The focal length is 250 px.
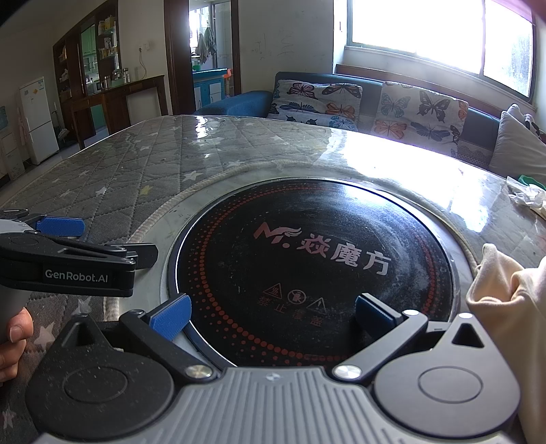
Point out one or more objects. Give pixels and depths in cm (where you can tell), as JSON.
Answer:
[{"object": "fridge", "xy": [38, 120]}, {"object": "cream garment", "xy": [508, 307]}, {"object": "black round cooktop", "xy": [314, 263], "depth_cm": 18.6}, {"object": "wooden sideboard", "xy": [116, 99], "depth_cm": 191.5}]

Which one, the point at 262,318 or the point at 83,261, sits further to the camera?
the point at 262,318

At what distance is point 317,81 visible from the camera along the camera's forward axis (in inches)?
60.48

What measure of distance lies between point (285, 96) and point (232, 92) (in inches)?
86.47

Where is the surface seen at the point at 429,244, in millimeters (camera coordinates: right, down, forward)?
(142, 7, 200)

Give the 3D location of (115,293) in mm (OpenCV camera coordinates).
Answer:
(-83, 30, 112)

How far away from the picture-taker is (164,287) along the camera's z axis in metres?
0.165

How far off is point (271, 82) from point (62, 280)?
6.854 ft

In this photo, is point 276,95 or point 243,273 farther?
point 276,95

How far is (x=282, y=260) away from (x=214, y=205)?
0.330 feet

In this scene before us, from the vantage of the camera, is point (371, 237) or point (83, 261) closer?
point (83, 261)

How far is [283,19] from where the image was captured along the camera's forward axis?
4.613 feet

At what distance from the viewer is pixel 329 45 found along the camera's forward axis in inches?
56.84

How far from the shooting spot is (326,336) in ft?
0.455

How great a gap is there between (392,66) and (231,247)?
2450mm

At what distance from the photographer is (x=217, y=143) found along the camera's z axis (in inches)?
15.12

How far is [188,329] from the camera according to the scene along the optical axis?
0.142 metres

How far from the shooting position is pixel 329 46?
1449 millimetres
